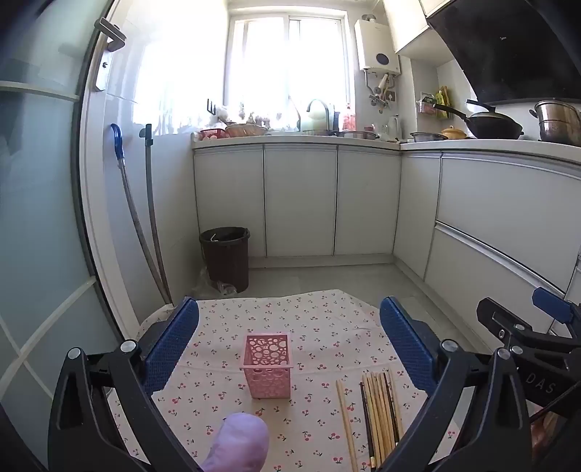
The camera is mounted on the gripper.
Please tell me the depth of the surface at (144, 193) as seen from the camera.
a. 47.1 cm
b. 67.7 cm
c. 32.7 cm
b. 67.7 cm
What's the distance from my viewpoint to the surface at (458, 103)?
a. 213.9 cm
b. 103.3 cm
c. 148.7 cm
b. 103.3 cm
Can you tell how far the surface at (355, 366) is from the camera?
a. 58.3 cm
b. 37.7 cm
b. 37.7 cm
how far between the surface at (144, 193) and the surface at (199, 184)
a. 97.0 cm
b. 51.7 cm
b. 51.7 cm
i need the depth for the surface at (410, 201)
a. 111.7 cm
b. 55.6 cm
a. 111.7 cm
In three-dimensional space, how far apart are the surface at (271, 249) and the surface at (410, 201)?
a. 48.5 cm
b. 85.2 cm
c. 149.8 cm
b. 85.2 cm
